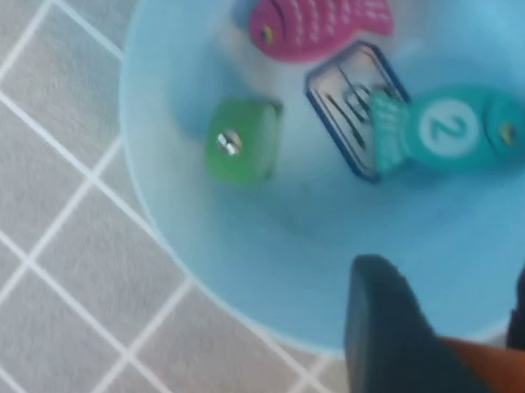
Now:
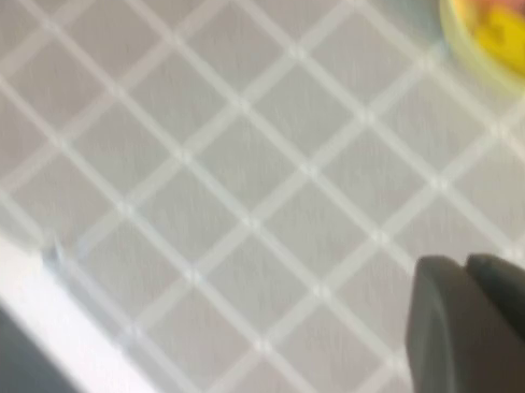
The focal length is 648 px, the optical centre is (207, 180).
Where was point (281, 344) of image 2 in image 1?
out of view
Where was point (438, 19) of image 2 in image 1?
out of view
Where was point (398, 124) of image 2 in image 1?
out of view
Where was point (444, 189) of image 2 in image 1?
out of view
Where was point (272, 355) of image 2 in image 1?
out of view
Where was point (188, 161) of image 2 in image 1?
out of view
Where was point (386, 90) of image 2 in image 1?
out of view
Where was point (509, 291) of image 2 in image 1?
on the gripper
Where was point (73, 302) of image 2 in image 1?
out of view
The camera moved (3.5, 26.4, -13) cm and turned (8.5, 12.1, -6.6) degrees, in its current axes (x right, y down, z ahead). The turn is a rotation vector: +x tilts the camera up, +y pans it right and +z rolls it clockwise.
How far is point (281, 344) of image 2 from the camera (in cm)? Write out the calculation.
Same point in image 1: out of view, so can't triangulate
Depth by eye ≈ 30.9 cm
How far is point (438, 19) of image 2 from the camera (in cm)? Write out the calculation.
Same point in image 1: out of view, so can't triangulate
Depth by eye ≈ 32.0 cm
